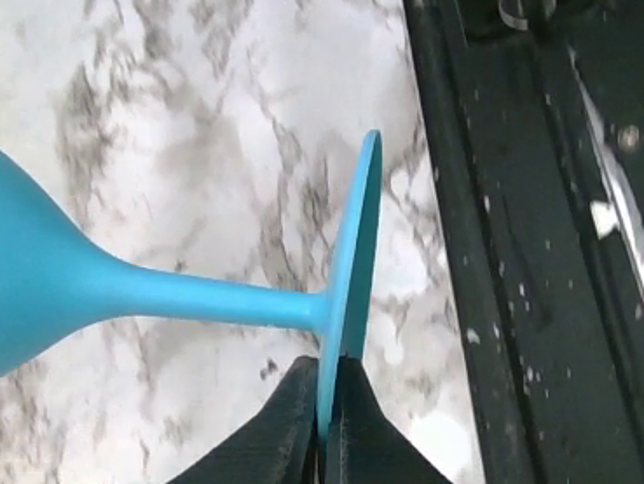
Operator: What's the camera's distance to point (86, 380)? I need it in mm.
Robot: 354 mm
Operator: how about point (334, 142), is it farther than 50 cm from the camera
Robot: No
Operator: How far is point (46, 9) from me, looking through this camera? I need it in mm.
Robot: 487 mm
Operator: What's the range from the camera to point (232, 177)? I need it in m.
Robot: 0.384 m
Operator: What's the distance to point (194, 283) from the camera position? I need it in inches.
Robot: 5.6 in
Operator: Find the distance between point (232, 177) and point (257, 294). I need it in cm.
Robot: 25.0 cm
